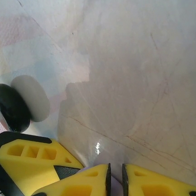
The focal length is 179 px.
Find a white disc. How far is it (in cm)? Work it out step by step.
Position in the image: (32, 98)
Endpoints: (20, 75), (45, 118)
Size in pixels = sqrt((45 - 20)^2 + (118 - 75)^2) = 50 px
True size ≈ 3.8 cm
Distance from the camera = focal length * true size / size in pixels = 179 * 3.8 / 50 = 13.6 cm
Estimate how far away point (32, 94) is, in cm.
13.7
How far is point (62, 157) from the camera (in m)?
0.134
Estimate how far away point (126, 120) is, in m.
0.074
